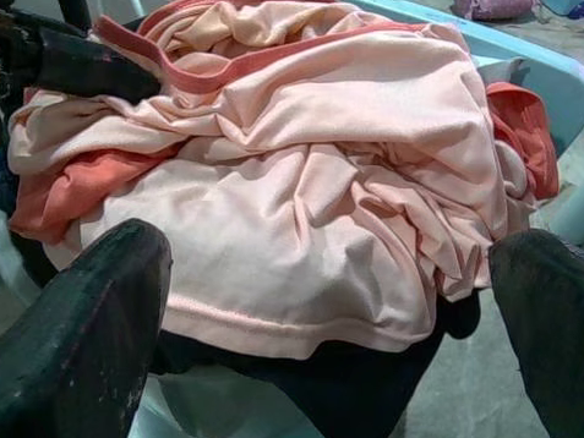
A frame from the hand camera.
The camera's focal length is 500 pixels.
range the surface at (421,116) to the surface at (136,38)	170 millimeters
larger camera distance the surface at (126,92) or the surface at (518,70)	the surface at (518,70)
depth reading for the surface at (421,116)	270 millimeters
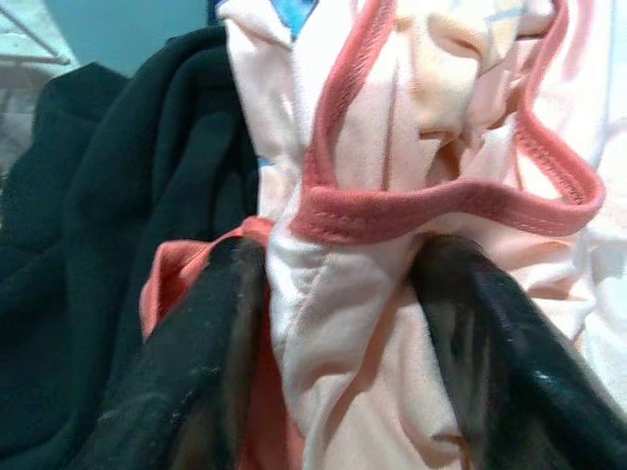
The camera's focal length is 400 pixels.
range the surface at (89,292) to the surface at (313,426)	82 millimeters
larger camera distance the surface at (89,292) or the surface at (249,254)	the surface at (89,292)
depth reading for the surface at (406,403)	83 millimeters
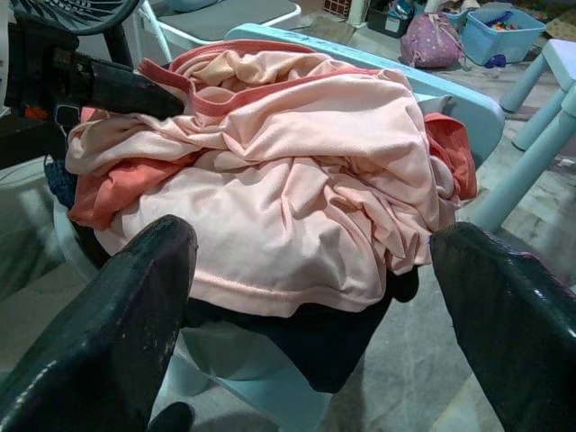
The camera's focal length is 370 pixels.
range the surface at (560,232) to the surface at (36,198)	1632 millimeters
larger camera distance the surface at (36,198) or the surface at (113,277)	the surface at (36,198)
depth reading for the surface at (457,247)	90 millimeters
